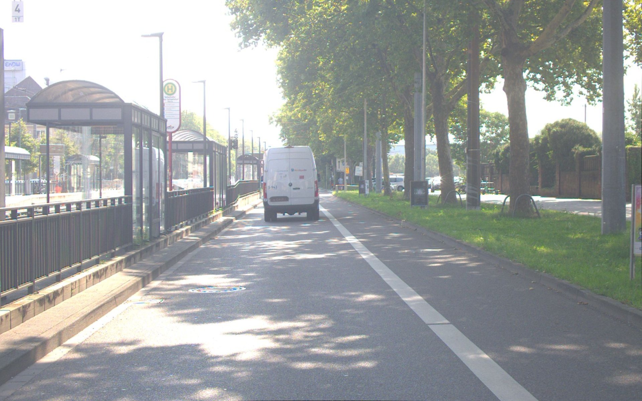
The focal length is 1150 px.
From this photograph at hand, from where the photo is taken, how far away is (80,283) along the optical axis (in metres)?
14.0

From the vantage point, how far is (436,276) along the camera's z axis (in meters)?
17.1

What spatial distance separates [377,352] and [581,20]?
29672mm

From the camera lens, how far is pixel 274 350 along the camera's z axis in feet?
33.2

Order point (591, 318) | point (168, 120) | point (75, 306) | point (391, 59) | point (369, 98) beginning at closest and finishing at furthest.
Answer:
point (591, 318) → point (75, 306) → point (168, 120) → point (391, 59) → point (369, 98)

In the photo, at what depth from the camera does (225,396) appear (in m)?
8.08

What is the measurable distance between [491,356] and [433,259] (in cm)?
1083

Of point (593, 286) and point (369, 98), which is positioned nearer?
point (593, 286)

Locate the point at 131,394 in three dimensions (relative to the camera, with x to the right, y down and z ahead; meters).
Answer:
(-1.34, 1.41, 8.19)

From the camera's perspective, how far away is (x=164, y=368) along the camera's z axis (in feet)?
30.9

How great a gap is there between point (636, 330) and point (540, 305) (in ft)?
6.51

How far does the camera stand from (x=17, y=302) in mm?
11521

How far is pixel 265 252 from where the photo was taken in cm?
2377

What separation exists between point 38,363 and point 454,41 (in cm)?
3619

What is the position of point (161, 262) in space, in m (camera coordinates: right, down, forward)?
(-2.70, 1.12, 19.62)

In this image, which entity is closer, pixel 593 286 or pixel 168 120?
pixel 593 286

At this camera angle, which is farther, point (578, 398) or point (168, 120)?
point (168, 120)

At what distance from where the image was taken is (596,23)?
37.4 m

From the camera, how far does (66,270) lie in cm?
1373

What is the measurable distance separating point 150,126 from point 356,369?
43.5 ft

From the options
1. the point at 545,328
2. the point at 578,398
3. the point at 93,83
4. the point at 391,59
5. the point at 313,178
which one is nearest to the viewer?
the point at 578,398

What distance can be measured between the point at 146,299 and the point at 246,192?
41094mm

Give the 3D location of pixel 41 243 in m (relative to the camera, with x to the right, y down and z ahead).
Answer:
(-3.02, 0.51, 12.45)
